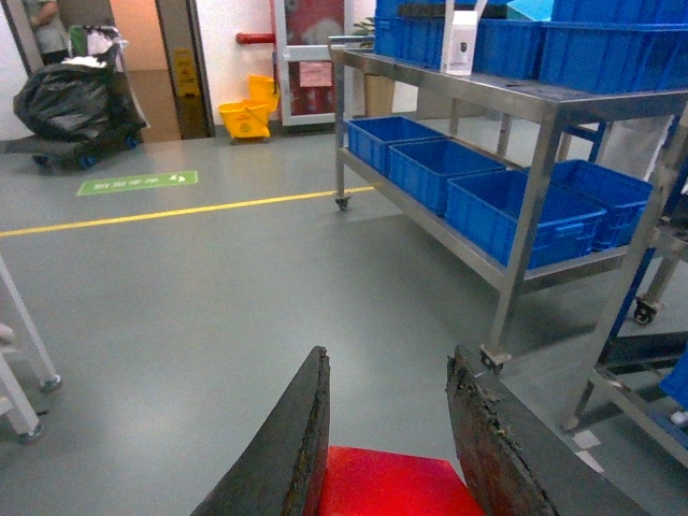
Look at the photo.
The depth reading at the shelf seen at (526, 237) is 1.17 metres.
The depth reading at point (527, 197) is 1.13 metres.
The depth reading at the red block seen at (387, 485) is 0.08 metres.
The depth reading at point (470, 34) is 1.44 metres.
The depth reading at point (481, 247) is 1.43 metres.
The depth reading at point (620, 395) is 1.06 metres.
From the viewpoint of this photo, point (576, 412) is 1.22 metres away.
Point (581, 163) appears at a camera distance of 1.75 metres.
